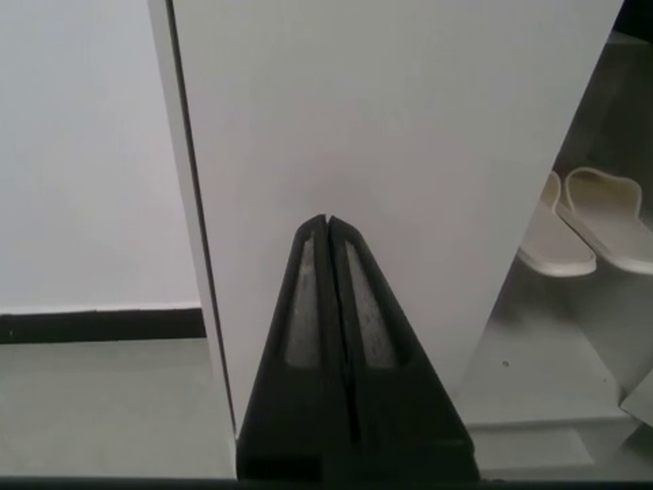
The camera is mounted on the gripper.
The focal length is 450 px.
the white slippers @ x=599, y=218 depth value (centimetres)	43.3
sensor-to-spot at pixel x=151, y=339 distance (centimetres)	67.7
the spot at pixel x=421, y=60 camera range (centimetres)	22.5
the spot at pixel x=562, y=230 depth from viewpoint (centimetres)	41.9
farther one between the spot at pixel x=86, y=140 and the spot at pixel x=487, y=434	spot at pixel x=487, y=434
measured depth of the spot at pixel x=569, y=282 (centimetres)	62.2
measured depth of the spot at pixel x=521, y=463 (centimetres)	57.8
